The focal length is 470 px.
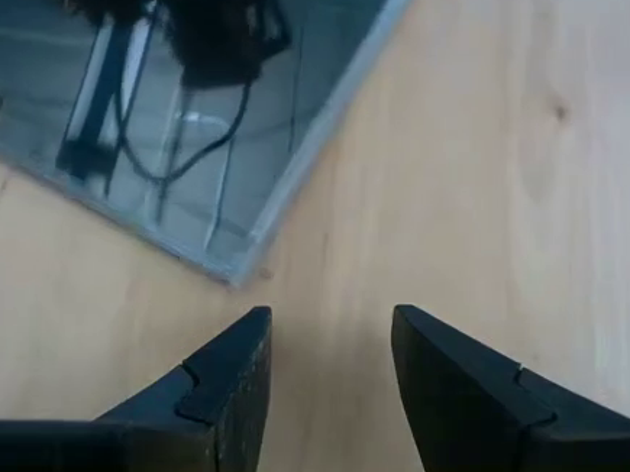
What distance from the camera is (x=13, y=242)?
109mm

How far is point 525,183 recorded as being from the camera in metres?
0.139

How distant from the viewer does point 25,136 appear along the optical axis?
0.384 ft

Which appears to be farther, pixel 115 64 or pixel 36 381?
pixel 115 64

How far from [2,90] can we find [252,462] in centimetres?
11.5

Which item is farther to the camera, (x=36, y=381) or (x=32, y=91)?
(x=32, y=91)

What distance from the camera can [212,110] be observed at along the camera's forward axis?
0.128 metres

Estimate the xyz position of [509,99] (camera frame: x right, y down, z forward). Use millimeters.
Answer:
(59, -42, 148)

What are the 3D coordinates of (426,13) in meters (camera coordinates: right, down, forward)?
(0.035, -0.072, 0.155)

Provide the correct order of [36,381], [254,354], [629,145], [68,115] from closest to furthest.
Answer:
[254,354], [36,381], [68,115], [629,145]

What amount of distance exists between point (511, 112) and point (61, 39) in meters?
0.134

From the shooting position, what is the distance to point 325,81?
138 millimetres

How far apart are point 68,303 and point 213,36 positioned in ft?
0.280

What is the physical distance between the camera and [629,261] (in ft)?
0.443

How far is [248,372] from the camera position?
7.5 cm

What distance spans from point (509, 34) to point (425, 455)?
0.134 meters

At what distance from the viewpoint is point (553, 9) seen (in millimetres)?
165

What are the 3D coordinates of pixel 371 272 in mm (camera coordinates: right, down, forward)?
(14, 9, 122)

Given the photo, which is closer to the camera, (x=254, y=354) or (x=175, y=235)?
(x=254, y=354)

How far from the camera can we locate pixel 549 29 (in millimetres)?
161

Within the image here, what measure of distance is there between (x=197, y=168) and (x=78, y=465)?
9.6cm

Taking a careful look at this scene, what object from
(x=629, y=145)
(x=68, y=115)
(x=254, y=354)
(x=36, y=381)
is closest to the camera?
(x=254, y=354)

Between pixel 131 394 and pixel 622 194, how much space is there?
14.4cm
